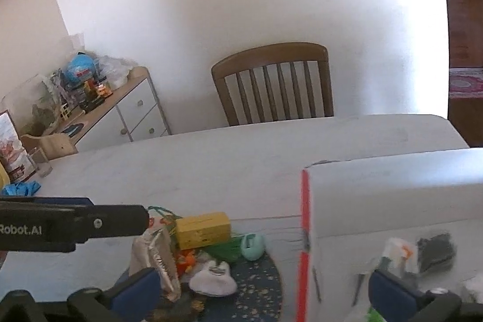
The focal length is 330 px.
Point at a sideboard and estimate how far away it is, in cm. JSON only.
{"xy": [127, 110], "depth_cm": 114.9}
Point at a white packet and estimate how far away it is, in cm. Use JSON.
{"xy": [395, 252], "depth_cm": 29.5}
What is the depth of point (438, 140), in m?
0.519
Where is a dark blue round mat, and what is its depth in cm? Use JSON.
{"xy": [247, 300], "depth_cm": 35.9}
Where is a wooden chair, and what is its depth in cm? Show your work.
Position in the image: (274, 83)
Endpoints: (215, 88), (330, 77)
Size in the image = √((330 - 215)² + (88 - 77)²) = 116 px
True size ≈ 43.3 cm
Distance = focal length × true size / size in the image = 330 × 43.3 / 116 = 123.2 cm
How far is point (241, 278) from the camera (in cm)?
38.7
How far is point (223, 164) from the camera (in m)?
0.598
